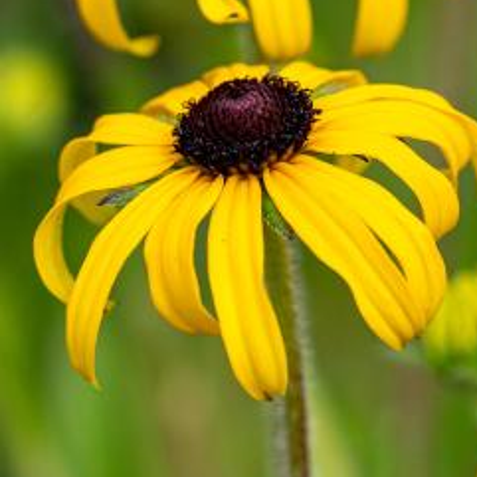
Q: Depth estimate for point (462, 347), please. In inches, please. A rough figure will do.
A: around 15 inches
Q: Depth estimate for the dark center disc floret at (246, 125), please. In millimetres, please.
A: around 340 millimetres
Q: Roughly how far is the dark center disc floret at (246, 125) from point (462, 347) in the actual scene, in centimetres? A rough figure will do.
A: around 6 centimetres
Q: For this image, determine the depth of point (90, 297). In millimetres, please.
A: around 337 millimetres
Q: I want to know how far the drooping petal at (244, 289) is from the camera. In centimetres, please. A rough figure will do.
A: around 33 centimetres
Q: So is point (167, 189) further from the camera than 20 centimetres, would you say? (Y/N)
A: Y
